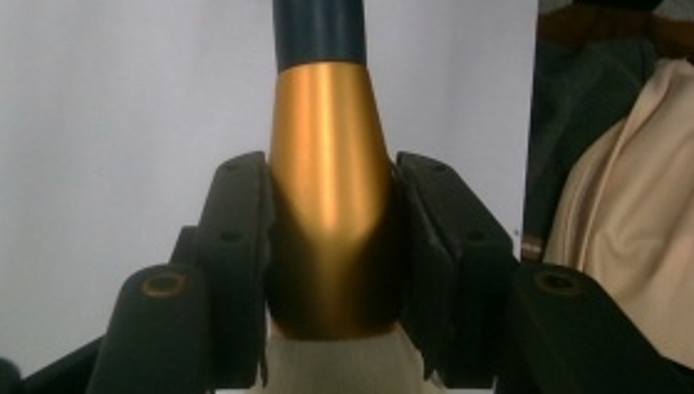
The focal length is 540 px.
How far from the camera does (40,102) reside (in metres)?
0.188

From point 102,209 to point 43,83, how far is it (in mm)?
55

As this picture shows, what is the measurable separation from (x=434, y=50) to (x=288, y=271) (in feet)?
0.601

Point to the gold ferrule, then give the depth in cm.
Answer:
(325, 201), 8.0 cm

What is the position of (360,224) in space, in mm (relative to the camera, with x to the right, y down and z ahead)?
(2, 4, 81)

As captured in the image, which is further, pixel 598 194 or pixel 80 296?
pixel 598 194

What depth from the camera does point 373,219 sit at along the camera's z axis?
0.268 ft

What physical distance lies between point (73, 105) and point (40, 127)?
14 millimetres

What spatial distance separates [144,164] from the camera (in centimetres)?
19.5

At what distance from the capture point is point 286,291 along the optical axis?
0.276 feet

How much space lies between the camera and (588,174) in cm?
32.5

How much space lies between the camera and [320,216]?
0.080 meters

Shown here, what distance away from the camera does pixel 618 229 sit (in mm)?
302

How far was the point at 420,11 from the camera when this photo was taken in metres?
0.245

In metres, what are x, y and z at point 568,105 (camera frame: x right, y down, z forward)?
(0.133, -0.056, 0.340)

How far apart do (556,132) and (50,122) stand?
0.276 m

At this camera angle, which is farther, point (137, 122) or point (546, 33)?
point (546, 33)

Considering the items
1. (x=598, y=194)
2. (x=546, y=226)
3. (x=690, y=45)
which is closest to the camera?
(x=598, y=194)
